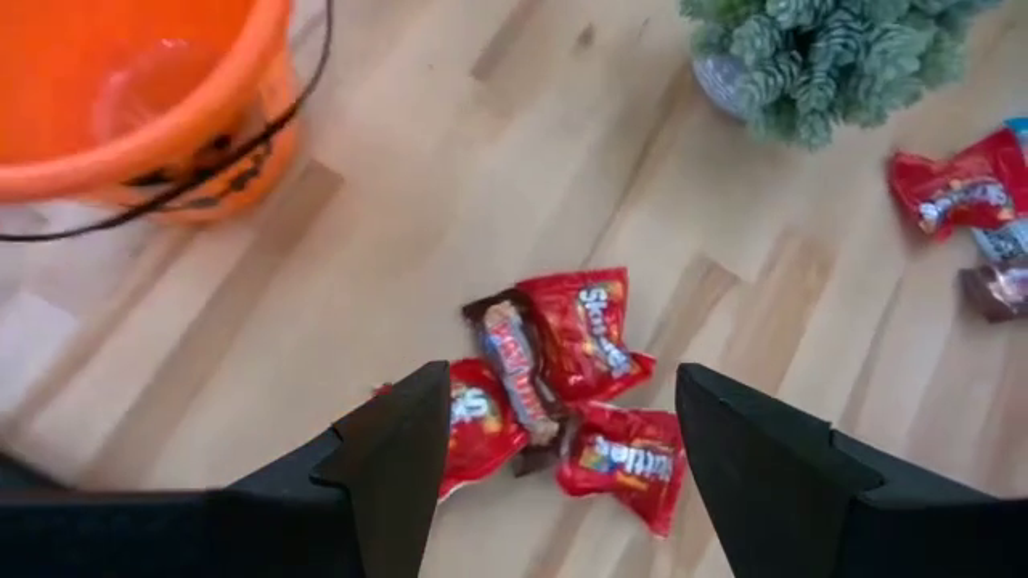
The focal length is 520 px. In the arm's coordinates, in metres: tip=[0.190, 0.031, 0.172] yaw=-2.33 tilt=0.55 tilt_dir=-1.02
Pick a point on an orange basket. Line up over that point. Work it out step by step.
Orange basket: at (129, 97)
Going straight down, the gripper lands at: (488, 388)
Error right in the image ≈ -0.188 m
Error up in the image ≈ 0.147 m
Image right, in the arm's axes = (cos(yaw), sin(yaw)) = (cos(-2.33), sin(-2.33)) = (-0.688, -0.725)
Image up, in the arm's axes = (-sin(yaw), cos(yaw)) = (0.725, -0.688)
Move = error right × image right + error up × image up = -0.188 × (-0.688, -0.725) + 0.147 × (0.725, -0.688) = (0.236, 0.035) m
Goal = tip + move = (0.190, 0.031) + (0.236, 0.035) = (0.426, 0.066) m
Distance to move = √(0.236² + 0.035²) = 0.239 m
Lined up already (within 0.02 m)? 0.239 ≥ 0.02, so no
